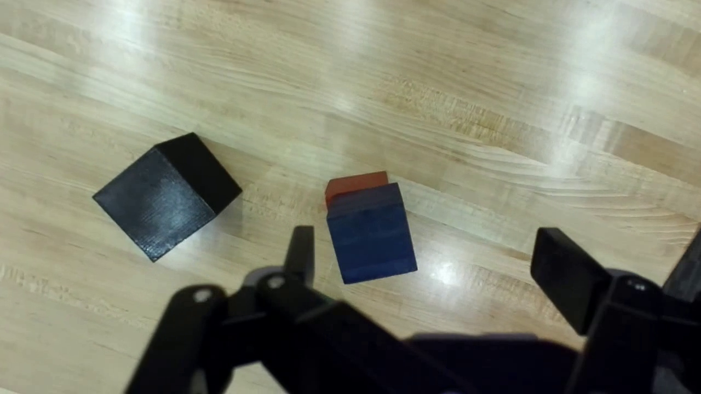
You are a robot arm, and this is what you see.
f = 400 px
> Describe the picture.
A black gripper is seen over a light wooden surface holding a black block, a dark blue block and a partly hidden red block.
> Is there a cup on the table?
No, there is no cup on the table.
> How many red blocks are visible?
There is one red block, partly hidden.
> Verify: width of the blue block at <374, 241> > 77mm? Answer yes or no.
No.
